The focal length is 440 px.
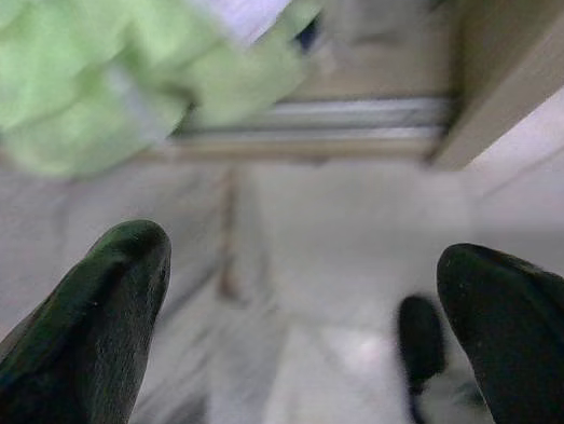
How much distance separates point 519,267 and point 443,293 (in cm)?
2.6

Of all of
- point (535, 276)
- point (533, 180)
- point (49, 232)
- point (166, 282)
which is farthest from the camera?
point (49, 232)

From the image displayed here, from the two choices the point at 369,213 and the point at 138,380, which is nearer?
the point at 138,380

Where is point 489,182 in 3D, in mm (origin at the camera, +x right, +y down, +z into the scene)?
(289, -40, 616)

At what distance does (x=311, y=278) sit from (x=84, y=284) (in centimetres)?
59.0

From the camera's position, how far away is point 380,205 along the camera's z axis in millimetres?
636

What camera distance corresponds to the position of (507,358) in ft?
0.257

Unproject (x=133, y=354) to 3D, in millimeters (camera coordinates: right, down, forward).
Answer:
(-28, 27, 82)

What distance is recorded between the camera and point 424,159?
24.64 inches

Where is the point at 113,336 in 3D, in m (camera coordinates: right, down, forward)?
(-0.027, 0.020, 0.071)

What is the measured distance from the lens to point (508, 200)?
61.2 centimetres

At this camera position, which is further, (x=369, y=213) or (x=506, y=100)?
(x=369, y=213)

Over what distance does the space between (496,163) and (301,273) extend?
316mm

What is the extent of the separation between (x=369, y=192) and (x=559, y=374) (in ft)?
1.912

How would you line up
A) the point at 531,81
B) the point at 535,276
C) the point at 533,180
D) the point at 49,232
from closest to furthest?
the point at 535,276, the point at 531,81, the point at 533,180, the point at 49,232

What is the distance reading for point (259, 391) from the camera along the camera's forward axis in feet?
2.122

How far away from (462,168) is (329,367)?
340mm

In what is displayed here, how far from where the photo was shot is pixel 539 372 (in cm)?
7.0

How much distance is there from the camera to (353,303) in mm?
635

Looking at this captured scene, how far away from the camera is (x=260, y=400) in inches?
25.42

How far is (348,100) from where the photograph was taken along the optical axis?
1.780ft

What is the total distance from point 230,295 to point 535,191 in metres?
0.459

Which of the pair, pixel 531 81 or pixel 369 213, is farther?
pixel 369 213
